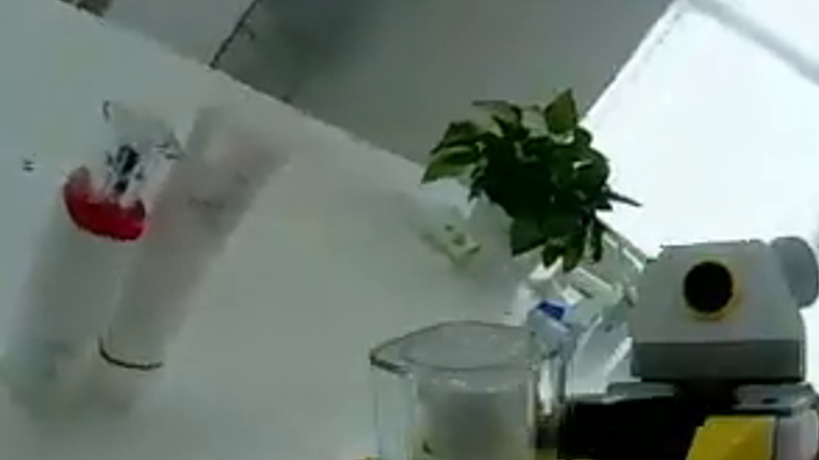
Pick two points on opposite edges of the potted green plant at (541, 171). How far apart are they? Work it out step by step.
True span ≈ 33.7 cm
Opposite edges: (471, 114), (605, 223)
Span in pixels = sqrt((605 - 471)^2 + (223 - 114)^2) = 173 px
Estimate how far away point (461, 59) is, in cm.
284.6
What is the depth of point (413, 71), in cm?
293.5
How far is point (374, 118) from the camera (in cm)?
297.8
